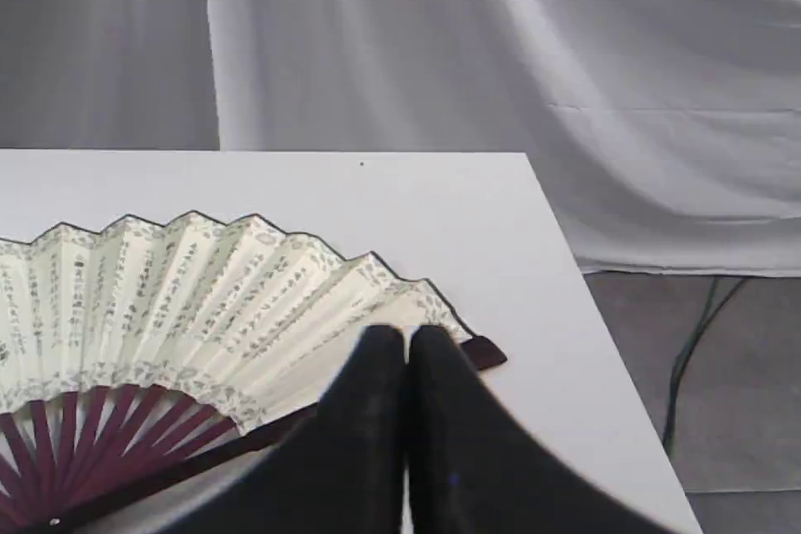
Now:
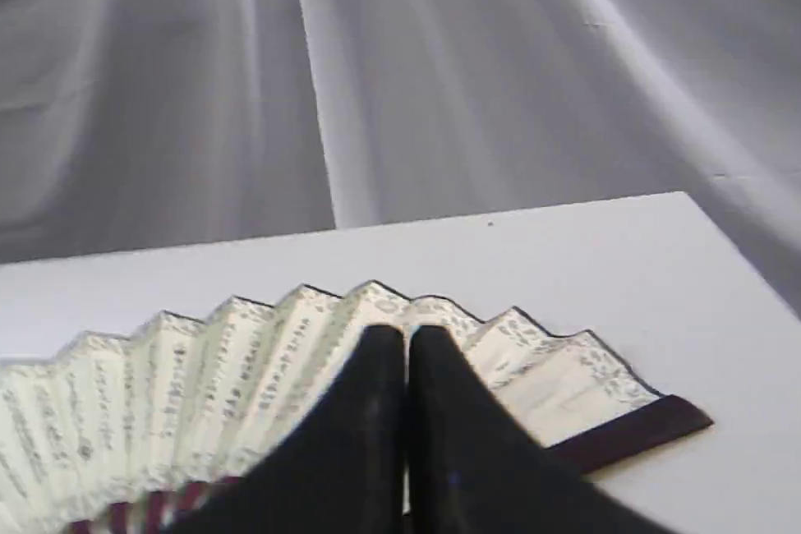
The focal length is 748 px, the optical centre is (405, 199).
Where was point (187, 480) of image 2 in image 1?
[94, 384]
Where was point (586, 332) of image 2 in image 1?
[425, 280]
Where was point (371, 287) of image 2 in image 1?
[254, 221]
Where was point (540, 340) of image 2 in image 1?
[389, 282]
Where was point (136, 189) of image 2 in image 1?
[6, 50]
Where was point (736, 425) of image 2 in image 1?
[523, 362]
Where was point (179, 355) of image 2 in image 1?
[78, 267]
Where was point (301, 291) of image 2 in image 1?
[190, 216]
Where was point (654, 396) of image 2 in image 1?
[469, 335]
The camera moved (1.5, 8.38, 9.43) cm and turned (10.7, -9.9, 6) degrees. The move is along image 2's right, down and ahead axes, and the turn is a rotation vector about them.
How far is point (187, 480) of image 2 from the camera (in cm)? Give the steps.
Match in image 1: (94, 384)
Lens distortion: small
Without the rotation = (94, 384) rotated by (-10.7, 9.9, -6) degrees = (249, 553)
Shift in y = 553 − 480 = 73 px
Pixels from centre = 553 − 199 = 354 px
Depth = (focal length × move down − pixels from centre × move ahead) / shift = (748 × 8.38 − 354 × 9.43) / 73 = (6268.24 − 3338.22) / 73 = 2930.02 / 73 = 40.1 cm
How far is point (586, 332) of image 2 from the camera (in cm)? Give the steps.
Match in image 1: (425, 280)
Lens distortion: small
Without the rotation = (425, 280) rotated by (-10.7, 9.9, -6) degrees = (576, 420)
Shift in y = 420 − 332 = 88 px
Pixels from centre = 420 − 199 = 221 px
Depth = (focal length × move down − pixels from centre × move ahead) / shift = (748 × 8.38 − 221 × 9.43) / 88 = (6268.24 − 2084.03) / 88 = 4184.21 / 88 = 47.5 cm
